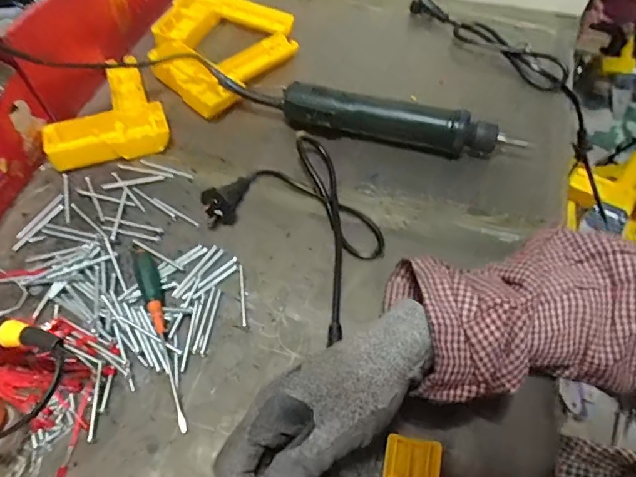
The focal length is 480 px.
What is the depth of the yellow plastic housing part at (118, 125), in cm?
50.7
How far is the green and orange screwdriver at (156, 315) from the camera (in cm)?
37.3
